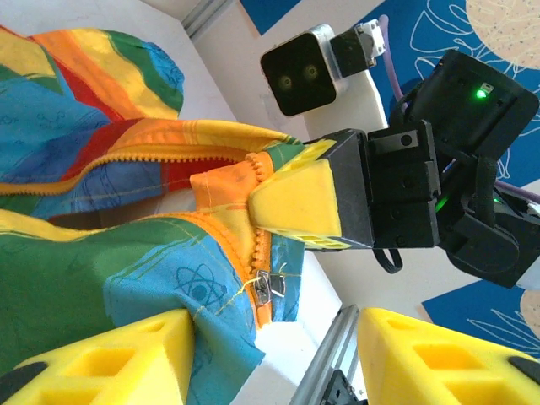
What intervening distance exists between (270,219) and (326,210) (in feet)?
0.078

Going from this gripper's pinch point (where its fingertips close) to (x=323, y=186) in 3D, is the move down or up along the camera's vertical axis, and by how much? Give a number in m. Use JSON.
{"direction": "up", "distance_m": 0.042}

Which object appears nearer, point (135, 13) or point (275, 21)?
point (135, 13)

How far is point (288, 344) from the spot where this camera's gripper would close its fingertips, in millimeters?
402

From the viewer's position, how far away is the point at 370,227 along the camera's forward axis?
0.173 m

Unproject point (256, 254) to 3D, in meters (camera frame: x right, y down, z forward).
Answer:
(-0.006, 0.022, 0.137)

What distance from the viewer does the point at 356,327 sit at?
662mm

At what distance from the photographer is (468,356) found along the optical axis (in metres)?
0.066

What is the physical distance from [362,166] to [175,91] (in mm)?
452

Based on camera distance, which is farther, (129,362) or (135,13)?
(135,13)

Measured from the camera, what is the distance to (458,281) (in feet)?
2.088

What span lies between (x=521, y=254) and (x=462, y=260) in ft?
0.136

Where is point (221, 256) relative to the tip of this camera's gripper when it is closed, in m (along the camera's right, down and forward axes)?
(-0.019, -0.015, 0.027)

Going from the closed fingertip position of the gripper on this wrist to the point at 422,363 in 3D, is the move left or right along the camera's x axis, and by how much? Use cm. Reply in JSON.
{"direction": "right", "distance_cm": 2.7}

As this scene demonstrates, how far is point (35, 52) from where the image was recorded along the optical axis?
33.4 cm

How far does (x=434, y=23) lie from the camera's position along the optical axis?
0.588m

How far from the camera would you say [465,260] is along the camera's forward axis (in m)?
0.242

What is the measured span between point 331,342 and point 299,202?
496mm

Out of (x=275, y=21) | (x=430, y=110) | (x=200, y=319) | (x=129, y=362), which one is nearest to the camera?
(x=129, y=362)

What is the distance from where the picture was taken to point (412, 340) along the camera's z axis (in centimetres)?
7.1

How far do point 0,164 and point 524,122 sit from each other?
1.261 feet

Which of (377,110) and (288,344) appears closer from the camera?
(377,110)

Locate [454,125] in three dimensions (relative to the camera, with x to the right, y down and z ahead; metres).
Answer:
(0.124, -0.052, 0.223)

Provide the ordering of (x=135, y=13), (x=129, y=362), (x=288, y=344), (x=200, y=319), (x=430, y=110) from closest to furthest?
1. (x=129, y=362)
2. (x=200, y=319)
3. (x=430, y=110)
4. (x=288, y=344)
5. (x=135, y=13)

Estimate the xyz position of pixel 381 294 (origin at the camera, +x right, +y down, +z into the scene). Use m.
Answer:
(0.235, 0.194, 0.698)

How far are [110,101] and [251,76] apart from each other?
1.282ft

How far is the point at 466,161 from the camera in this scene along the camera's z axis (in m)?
0.234
